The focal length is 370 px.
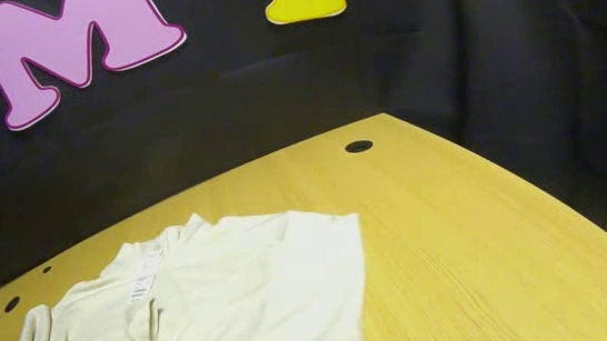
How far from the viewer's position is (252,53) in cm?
65.2

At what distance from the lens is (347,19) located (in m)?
0.689

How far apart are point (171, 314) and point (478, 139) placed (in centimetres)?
75.4

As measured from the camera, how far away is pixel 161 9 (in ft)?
1.766

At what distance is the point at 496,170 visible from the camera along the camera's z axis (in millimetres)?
498

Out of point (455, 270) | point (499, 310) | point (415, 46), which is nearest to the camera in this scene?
point (499, 310)

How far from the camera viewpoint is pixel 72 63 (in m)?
0.505

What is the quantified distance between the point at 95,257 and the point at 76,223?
0.394 feet

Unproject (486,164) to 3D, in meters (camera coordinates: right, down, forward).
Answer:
(0.289, -0.028, 0.521)

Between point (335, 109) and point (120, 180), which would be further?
point (335, 109)

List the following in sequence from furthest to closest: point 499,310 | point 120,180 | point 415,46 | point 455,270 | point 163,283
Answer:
point 415,46 > point 120,180 > point 163,283 > point 455,270 > point 499,310

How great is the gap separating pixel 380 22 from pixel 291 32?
0.676ft

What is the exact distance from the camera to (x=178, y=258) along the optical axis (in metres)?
0.504

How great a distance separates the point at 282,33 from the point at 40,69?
444 millimetres

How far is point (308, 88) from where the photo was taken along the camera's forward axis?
28.96 inches

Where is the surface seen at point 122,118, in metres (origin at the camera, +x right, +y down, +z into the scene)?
(-0.325, -0.130, 0.604)

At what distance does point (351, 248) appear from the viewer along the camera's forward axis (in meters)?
0.407

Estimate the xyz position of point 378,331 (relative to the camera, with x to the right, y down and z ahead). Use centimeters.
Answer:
(7.3, 16.4, 29.3)

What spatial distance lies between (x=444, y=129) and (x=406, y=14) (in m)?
0.324

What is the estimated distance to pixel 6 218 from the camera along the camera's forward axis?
56.7 centimetres

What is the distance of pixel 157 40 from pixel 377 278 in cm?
55.4

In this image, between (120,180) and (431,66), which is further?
(431,66)

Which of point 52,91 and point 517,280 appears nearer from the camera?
point 517,280
